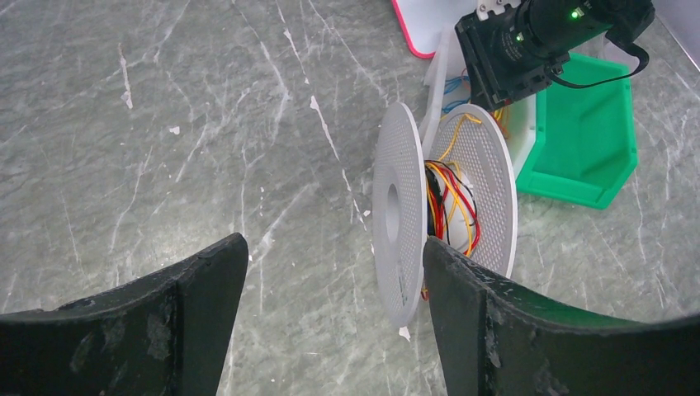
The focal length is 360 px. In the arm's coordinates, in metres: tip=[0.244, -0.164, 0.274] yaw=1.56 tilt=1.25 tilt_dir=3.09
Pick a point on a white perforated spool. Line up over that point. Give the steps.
White perforated spool: at (399, 218)
Spot straight below the gripper: (317, 300)
Error right in the image ≈ 0.060 m
Error up in the image ≈ 0.054 m
Image right, in the arm's axes = (cos(yaw), sin(yaw)) = (cos(1.56), sin(1.56)) = (0.011, 1.000)
Image up, in the arm's axes = (-sin(yaw), cos(yaw)) = (-1.000, 0.011)
Move = error right * image right + error up * image up = 0.060 * (0.011, 1.000) + 0.054 * (-1.000, 0.011) = (-0.053, 0.061) m
New position = tip + move = (0.244, -0.164) + (-0.053, 0.061) = (0.191, -0.103) m
Distance to move = sqrt((-0.053)^2 + 0.061^2) = 0.081 m
Lined up before the move (within 0.02 m)? 0.081 >= 0.02, so no
